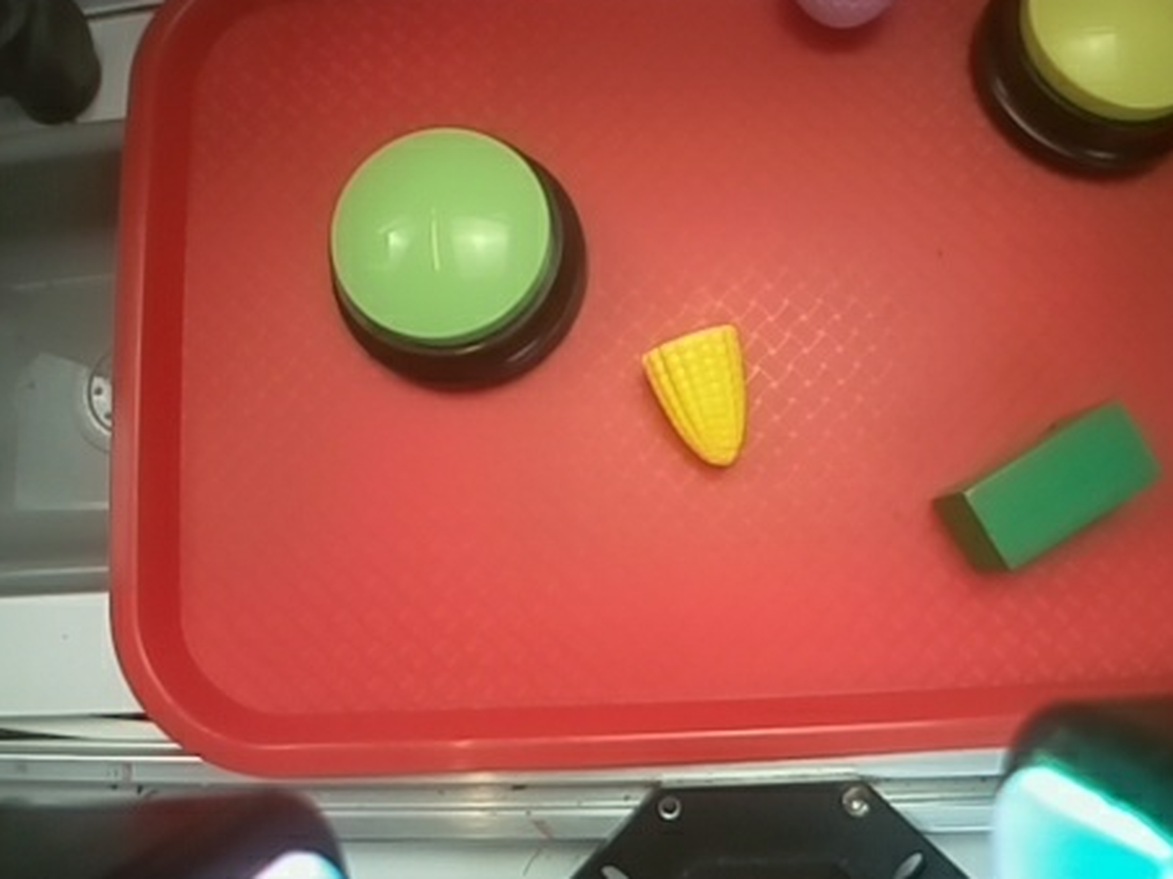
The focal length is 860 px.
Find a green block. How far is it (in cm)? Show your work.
Location: (1046, 490)
Edges: (960, 547), (1141, 433)
Apparent size = sqrt((1141 - 960)^2 + (547 - 433)^2) = 214 px
True size: about 6.7 cm
Distance = focal length * true size / apparent size = 860 * 6.7 / 214 = 26.9 cm
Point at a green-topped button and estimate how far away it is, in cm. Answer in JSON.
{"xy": [440, 240], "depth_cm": 25.9}
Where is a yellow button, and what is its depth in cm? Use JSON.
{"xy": [1119, 27], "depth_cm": 27.3}
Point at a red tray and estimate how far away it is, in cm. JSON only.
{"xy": [677, 654], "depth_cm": 28.7}
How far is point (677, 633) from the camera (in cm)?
28.8
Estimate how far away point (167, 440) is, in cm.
28.3
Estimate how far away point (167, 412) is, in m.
0.284
